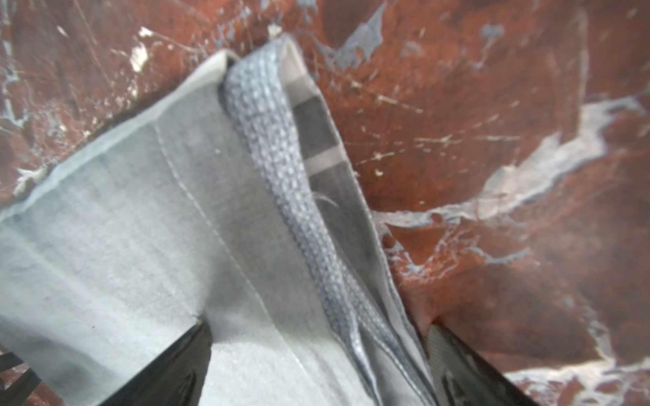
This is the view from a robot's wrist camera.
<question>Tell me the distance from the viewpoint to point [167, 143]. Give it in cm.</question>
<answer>7.4cm</answer>
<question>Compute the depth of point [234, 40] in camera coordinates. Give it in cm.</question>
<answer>7.2cm</answer>
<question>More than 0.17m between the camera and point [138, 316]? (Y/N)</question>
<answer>N</answer>
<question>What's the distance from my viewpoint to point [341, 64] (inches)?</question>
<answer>2.7in</answer>
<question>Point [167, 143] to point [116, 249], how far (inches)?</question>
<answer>2.2in</answer>
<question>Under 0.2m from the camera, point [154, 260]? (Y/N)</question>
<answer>Y</answer>
